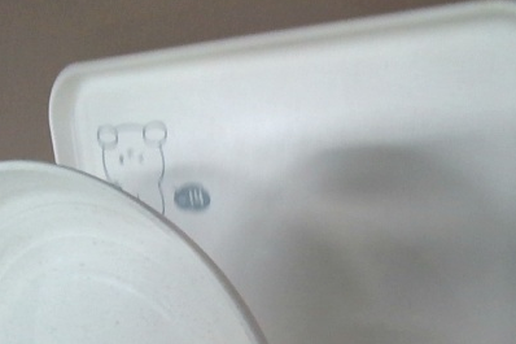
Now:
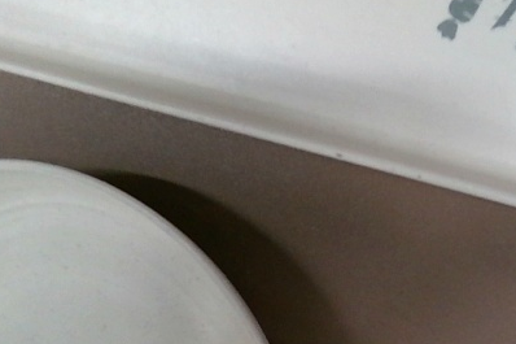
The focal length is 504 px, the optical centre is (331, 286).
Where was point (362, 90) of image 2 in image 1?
out of view
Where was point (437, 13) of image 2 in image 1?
out of view
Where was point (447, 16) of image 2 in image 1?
out of view
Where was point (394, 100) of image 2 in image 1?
out of view
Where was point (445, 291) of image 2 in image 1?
out of view
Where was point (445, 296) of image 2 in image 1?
out of view
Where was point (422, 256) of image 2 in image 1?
out of view
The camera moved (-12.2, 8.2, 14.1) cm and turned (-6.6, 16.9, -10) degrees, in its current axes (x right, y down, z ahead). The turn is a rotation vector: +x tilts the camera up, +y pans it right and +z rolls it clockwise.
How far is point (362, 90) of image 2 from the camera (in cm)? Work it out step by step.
Same point in image 1: out of view, so can't triangulate
Estimated depth ≈ 14.3 cm
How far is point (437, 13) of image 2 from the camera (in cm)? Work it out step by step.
Same point in image 1: out of view, so can't triangulate
Estimated depth ≈ 13.2 cm
